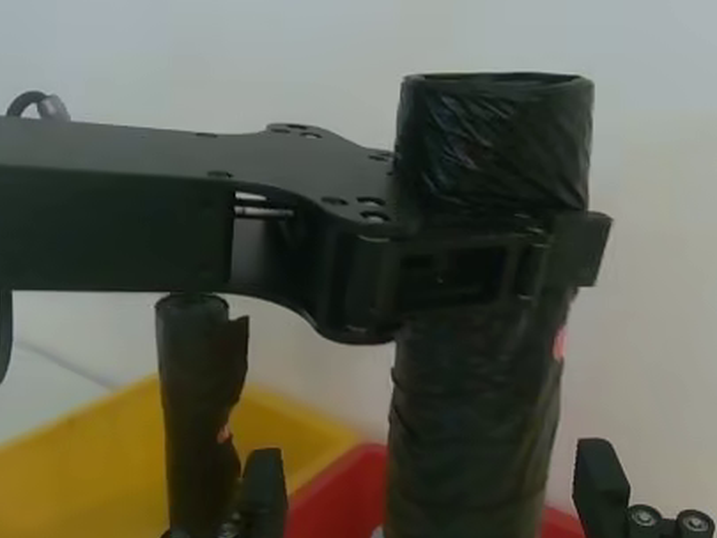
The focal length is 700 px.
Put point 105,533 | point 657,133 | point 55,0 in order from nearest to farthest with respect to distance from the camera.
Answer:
point 657,133, point 105,533, point 55,0

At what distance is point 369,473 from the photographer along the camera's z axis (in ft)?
1.590

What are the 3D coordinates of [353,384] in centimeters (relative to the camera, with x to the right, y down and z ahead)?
(-0.4, 8.8, 52.3)

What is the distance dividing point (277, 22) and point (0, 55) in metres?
0.326

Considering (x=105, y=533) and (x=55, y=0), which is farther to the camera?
(x=55, y=0)

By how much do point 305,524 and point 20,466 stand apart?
199mm

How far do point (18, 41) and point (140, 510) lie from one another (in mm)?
431

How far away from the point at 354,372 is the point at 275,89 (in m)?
0.213

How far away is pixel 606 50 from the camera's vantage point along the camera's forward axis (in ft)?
1.198

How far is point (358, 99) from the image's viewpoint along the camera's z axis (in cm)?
46.7

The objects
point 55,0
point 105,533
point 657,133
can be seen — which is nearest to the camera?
point 657,133

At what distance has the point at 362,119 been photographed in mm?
469

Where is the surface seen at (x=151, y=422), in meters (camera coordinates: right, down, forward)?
(-0.157, 0.117, 0.534)

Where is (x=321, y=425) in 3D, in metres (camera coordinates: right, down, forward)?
(-0.027, 0.114, 0.503)

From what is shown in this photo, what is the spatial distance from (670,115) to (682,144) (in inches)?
0.63

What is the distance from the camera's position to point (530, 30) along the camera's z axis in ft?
1.259

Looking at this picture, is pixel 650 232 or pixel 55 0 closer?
pixel 650 232

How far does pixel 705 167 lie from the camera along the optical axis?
0.353 m

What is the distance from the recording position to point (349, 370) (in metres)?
0.522

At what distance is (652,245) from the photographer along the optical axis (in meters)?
0.375

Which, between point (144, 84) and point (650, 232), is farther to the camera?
point (144, 84)

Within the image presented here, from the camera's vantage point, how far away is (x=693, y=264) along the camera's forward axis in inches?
14.42

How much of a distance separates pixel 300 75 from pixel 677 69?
0.812 feet
